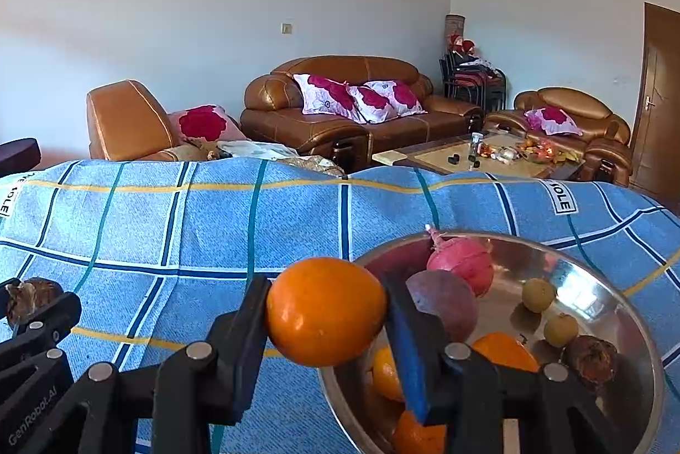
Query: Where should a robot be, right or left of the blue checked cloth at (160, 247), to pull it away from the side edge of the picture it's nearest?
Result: Right
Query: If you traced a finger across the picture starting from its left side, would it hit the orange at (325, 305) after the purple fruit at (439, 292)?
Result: No
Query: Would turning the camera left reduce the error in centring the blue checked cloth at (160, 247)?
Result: Yes
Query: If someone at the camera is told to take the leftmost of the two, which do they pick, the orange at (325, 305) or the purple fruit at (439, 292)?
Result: The orange
